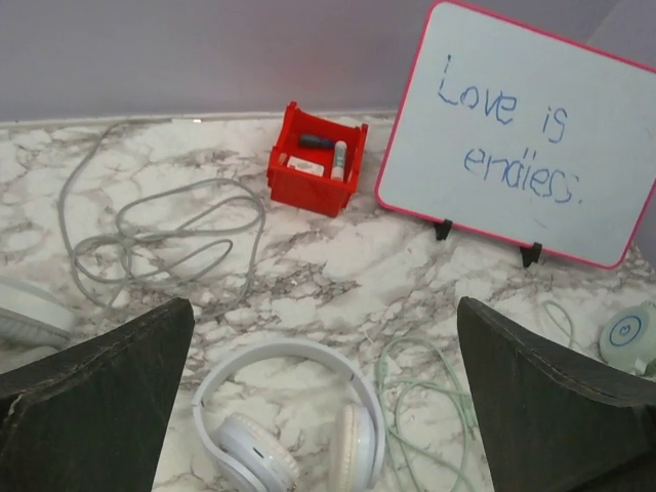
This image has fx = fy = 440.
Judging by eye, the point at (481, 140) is 646 mm from the camera.
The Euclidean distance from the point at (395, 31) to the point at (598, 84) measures 314 mm.
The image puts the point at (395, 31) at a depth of 701 mm.
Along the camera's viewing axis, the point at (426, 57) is 619 mm out.
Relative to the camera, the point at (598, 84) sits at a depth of 628 mm.
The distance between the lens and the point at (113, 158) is 631 mm.
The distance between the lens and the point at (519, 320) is 638 mm.
